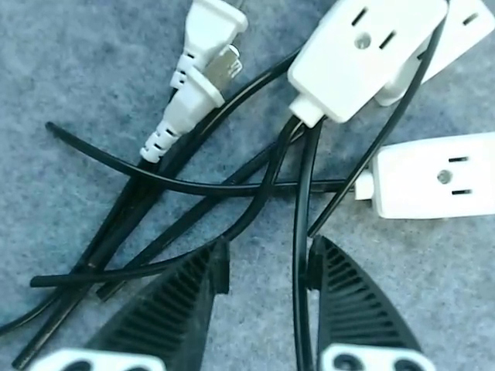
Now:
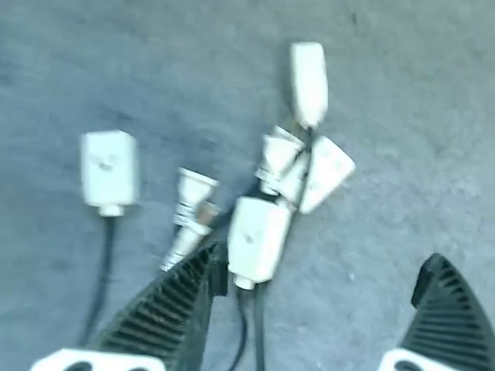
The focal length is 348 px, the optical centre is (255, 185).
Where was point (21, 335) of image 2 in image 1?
out of view
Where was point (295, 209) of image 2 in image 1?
hidden
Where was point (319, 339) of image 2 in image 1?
hidden
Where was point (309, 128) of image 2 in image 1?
out of view
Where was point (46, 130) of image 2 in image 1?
out of view
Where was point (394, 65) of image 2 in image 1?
out of view
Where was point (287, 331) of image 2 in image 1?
hidden
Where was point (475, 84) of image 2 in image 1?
out of view
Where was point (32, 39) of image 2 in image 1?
out of view
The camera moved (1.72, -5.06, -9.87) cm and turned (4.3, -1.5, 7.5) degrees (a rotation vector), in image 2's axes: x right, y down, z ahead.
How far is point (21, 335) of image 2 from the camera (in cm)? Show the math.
Same point in image 1: out of view, so can't triangulate
Estimated depth ≈ 23.1 cm
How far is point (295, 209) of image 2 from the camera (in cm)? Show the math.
Same point in image 1: hidden, so can't triangulate
Estimated depth ≈ 24.3 cm
